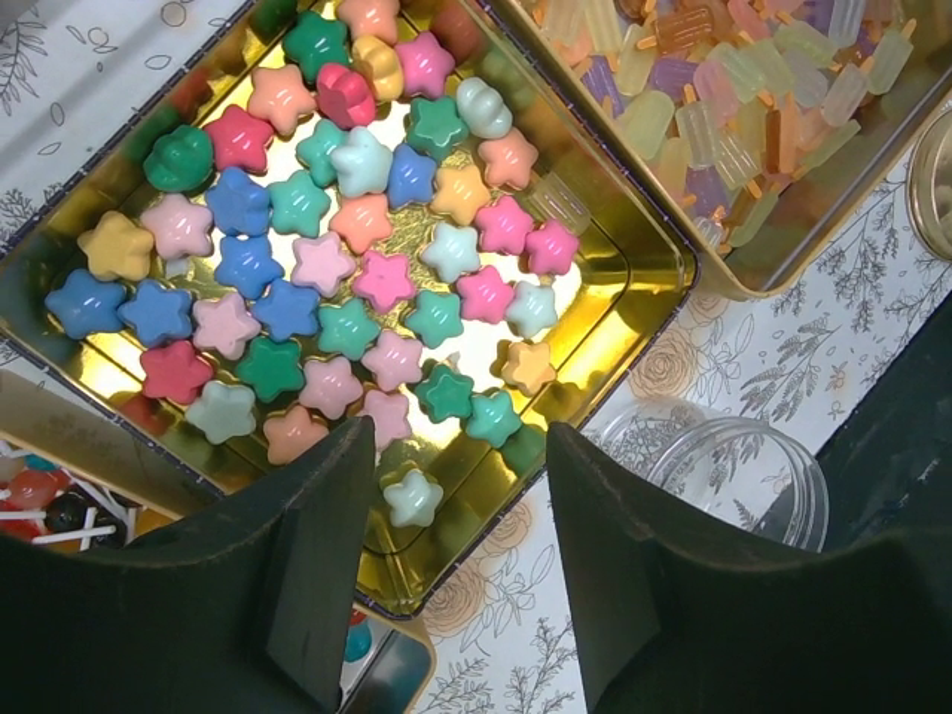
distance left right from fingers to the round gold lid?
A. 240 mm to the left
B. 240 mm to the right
B
